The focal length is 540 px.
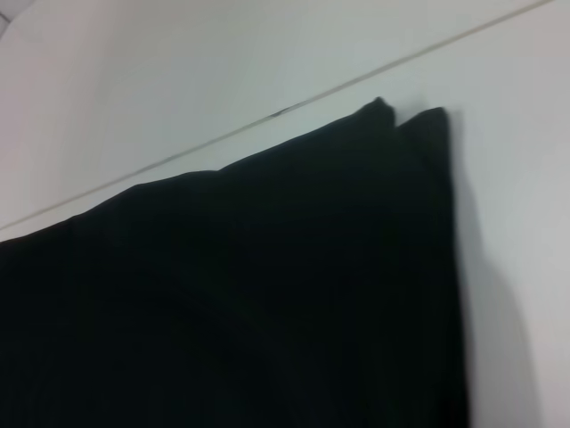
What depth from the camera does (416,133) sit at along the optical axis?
12.02 inches

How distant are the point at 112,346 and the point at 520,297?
9.29 inches

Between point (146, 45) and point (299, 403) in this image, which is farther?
point (146, 45)

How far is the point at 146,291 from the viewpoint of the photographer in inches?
13.31

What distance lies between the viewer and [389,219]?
278 millimetres

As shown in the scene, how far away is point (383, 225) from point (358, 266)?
0.084ft

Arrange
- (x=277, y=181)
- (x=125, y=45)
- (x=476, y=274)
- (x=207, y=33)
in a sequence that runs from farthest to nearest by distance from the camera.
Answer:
(x=125, y=45), (x=207, y=33), (x=277, y=181), (x=476, y=274)

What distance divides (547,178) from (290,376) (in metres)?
0.15

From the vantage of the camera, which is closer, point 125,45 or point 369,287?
point 369,287

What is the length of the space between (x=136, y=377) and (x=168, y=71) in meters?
0.33

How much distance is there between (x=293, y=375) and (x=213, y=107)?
26.9 cm

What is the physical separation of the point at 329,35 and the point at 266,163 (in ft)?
0.42

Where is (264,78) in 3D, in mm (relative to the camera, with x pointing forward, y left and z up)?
(434, 20, 111)

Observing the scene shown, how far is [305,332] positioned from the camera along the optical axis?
10.49 inches

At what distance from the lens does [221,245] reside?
32.7 cm

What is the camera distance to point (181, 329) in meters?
0.31

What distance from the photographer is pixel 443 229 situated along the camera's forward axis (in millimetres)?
265

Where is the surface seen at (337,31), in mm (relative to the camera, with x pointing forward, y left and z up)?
(412, -36, 140)

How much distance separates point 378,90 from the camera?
0.35 metres

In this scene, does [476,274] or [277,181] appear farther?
[277,181]

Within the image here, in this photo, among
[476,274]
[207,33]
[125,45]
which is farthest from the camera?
[125,45]

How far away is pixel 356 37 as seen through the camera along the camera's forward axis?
39.4 cm

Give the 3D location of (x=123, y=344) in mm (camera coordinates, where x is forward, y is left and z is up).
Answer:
(330, 101, -78)
